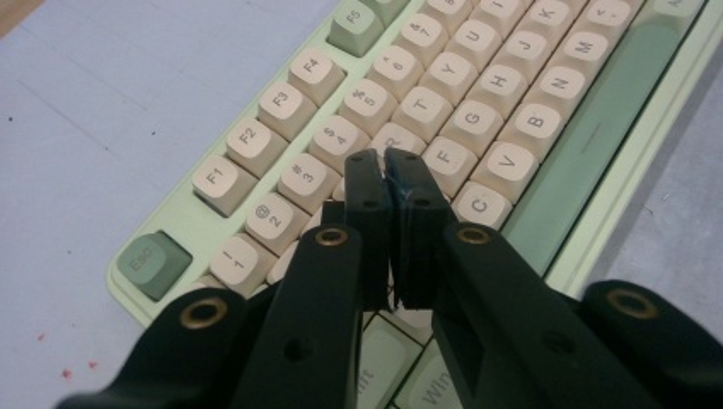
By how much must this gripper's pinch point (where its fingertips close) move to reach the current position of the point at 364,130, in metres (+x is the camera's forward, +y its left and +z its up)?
(0.032, 0.004, 0.024)

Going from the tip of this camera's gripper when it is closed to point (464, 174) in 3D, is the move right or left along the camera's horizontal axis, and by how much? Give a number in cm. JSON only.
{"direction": "right", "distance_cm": 3.1}

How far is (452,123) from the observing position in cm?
13.4

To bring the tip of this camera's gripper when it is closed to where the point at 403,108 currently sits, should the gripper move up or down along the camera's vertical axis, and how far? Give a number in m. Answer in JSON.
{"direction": "up", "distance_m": 0.031}

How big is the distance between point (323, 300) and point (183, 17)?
0.242 meters

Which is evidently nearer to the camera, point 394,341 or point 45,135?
point 394,341

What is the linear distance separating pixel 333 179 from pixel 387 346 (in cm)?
5.9

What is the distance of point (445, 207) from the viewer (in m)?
0.083

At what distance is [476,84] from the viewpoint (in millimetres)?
139

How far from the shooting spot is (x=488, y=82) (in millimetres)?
137

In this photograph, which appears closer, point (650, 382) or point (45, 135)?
point (650, 382)

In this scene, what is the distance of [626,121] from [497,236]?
85mm

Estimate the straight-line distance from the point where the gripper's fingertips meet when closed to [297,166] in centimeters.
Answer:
3.8

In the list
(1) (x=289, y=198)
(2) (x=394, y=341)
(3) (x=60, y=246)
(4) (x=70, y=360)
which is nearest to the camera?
(2) (x=394, y=341)

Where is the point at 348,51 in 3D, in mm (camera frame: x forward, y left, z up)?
(156, 6, 65)

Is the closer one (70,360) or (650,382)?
(650,382)

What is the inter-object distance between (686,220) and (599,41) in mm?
73

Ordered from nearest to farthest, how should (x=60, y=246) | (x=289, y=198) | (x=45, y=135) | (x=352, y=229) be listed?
(x=352, y=229)
(x=289, y=198)
(x=60, y=246)
(x=45, y=135)

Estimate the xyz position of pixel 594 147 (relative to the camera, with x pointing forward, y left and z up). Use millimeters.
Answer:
(122, -77, 19)

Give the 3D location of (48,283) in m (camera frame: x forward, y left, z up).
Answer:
(0.175, 0.149, -0.037)

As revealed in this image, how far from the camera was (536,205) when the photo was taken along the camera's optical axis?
0.393 ft

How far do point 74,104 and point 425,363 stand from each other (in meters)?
0.246

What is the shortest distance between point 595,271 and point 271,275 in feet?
0.380

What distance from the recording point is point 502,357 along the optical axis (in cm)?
5.5

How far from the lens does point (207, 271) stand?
131 millimetres

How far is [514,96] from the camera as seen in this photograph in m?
0.135

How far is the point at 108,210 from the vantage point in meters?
0.185
